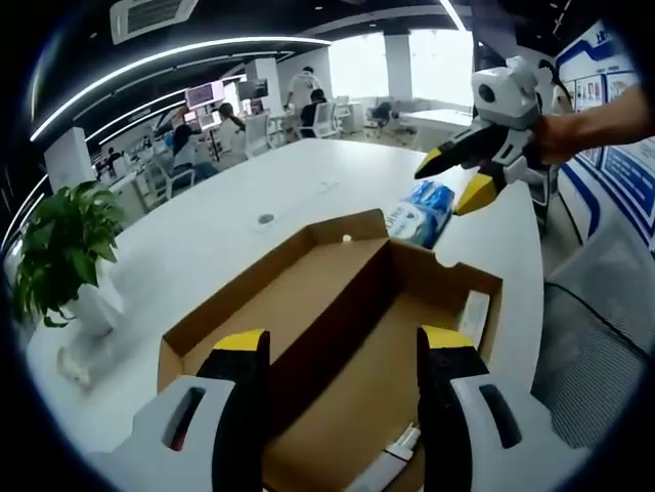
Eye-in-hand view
As seen in the photo, which lies farther from the camera: the white table at column 235, row 220 or the spot at column 485, row 350? Answer in a sentence. It would be the white table at column 235, row 220.
please estimate depth for the shoe box at column 338, row 338
Give it in centimetres. Tell me briefly. 21.7 centimeters or so.
For this image, determine the depth of the spot at column 455, row 156. Give it in centimetres. Tell me briefly. Roughly 22.5 centimeters.
